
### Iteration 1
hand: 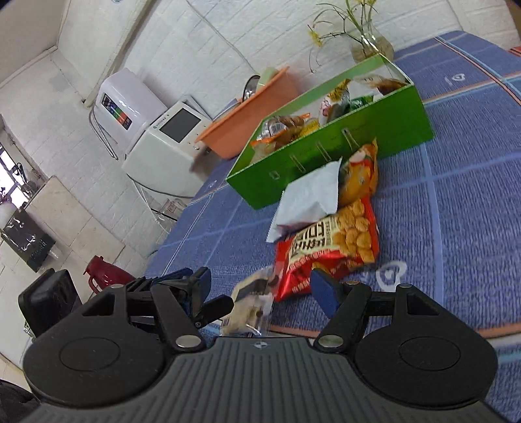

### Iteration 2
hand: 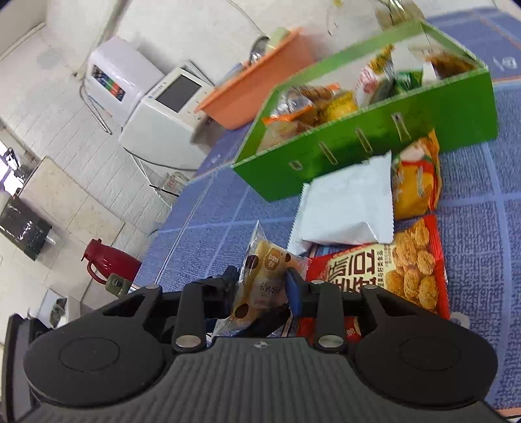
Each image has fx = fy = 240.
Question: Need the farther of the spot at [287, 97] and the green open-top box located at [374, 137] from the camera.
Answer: The spot at [287, 97]

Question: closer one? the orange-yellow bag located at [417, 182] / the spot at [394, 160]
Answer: The orange-yellow bag located at [417, 182]

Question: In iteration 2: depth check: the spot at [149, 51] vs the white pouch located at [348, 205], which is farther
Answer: The spot at [149, 51]

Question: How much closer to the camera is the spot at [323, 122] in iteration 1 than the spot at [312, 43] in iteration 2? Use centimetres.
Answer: 27.6 centimetres

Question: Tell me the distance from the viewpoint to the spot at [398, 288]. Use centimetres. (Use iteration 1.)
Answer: About 8.1 centimetres

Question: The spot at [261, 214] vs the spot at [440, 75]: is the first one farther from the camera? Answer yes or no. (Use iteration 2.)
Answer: Yes

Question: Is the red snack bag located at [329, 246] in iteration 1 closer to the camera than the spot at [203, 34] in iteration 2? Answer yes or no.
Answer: Yes

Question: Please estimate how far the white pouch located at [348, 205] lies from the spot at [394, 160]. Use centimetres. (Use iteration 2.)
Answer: About 5.6 centimetres

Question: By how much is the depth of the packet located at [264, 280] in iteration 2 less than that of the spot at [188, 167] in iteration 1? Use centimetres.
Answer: 69.9 centimetres

